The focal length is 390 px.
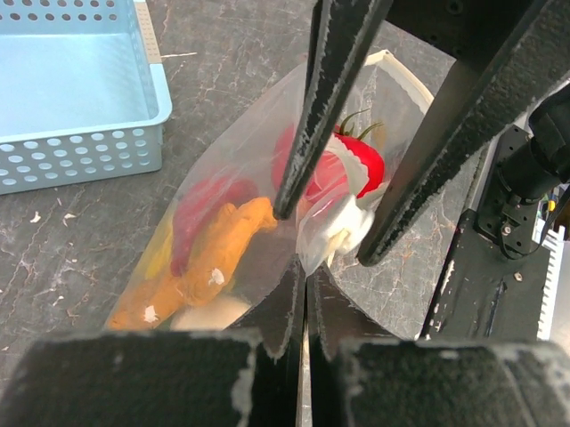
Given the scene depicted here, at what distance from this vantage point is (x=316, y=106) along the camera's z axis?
0.303 ft

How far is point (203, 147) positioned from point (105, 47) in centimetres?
16.4

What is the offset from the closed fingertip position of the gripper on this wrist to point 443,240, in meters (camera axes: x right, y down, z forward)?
(0.168, 0.011, 0.268)

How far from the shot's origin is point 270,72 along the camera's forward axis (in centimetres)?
47.7

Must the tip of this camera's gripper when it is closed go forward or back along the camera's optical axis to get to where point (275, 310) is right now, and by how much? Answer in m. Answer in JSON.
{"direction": "back", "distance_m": 0.058}

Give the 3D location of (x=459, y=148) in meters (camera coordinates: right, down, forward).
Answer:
(0.039, -0.015, 0.083)

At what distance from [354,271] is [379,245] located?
0.28 meters

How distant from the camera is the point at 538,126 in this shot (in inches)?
15.29

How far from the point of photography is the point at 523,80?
0.242 ft

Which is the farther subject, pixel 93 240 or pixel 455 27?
pixel 93 240

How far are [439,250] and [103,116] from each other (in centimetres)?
37.7

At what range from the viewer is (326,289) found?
105mm

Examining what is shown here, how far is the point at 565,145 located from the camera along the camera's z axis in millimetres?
363

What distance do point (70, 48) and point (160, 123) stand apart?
0.672 feet

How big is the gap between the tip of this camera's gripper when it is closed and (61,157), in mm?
259

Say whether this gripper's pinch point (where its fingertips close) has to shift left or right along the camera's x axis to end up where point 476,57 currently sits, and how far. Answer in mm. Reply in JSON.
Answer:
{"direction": "right", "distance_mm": 38}

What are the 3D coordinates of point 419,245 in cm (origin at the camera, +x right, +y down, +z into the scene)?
(14.7, 3.4, 40.8)

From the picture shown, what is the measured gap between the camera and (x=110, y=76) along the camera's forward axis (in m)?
0.42

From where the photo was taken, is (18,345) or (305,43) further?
(305,43)

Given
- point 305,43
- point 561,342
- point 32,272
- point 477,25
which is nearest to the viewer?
point 477,25

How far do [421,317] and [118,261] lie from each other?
0.935 ft

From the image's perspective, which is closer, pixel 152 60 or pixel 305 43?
pixel 152 60

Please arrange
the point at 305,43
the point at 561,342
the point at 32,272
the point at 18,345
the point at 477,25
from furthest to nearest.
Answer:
the point at 305,43 > the point at 561,342 > the point at 32,272 > the point at 18,345 > the point at 477,25

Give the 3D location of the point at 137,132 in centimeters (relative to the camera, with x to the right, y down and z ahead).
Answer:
(-11.7, -6.5, 31.6)

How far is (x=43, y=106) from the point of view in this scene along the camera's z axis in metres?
0.39

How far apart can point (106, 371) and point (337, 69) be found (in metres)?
0.08

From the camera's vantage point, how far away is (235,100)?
445 millimetres
